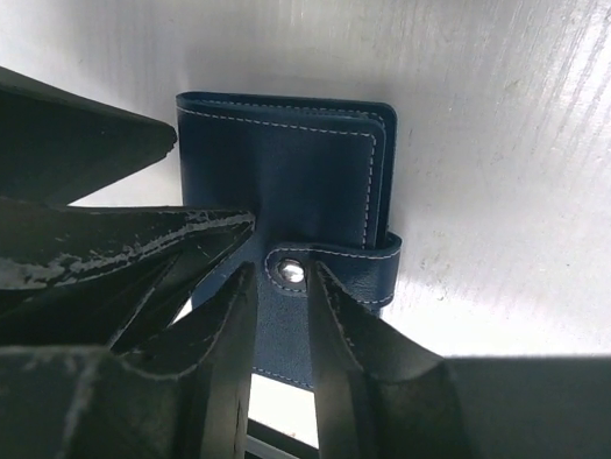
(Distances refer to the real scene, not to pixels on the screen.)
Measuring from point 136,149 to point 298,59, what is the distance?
0.065 meters

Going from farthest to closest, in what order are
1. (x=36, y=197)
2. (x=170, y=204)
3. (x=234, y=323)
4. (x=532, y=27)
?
1. (x=170, y=204)
2. (x=36, y=197)
3. (x=532, y=27)
4. (x=234, y=323)

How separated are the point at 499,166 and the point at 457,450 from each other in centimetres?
11.9

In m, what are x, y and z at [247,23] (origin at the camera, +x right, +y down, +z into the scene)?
(-0.019, -0.069, 0.149)

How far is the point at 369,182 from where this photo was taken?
0.481 feet

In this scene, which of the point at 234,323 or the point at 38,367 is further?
the point at 234,323

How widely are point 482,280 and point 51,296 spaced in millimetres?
127

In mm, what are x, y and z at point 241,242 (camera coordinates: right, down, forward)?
(-22, 4, 158)

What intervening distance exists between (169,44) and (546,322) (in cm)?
16.1

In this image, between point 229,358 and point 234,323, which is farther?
point 234,323

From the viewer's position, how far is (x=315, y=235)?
15.9 centimetres

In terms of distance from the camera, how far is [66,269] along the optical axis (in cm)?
8.0

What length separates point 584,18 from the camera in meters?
0.114

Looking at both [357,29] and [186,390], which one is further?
[357,29]

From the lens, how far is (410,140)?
0.141 meters

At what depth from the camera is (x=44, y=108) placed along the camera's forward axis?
0.404ft

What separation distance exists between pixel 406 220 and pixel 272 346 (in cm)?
7.5

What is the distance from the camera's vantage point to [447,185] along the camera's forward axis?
0.471 ft

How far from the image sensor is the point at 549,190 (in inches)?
5.28

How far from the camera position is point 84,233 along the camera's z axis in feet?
0.284

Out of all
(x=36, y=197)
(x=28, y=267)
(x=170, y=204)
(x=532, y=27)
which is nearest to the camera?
(x=28, y=267)

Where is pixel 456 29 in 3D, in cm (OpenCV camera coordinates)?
(4.1, -5.5, 12.4)
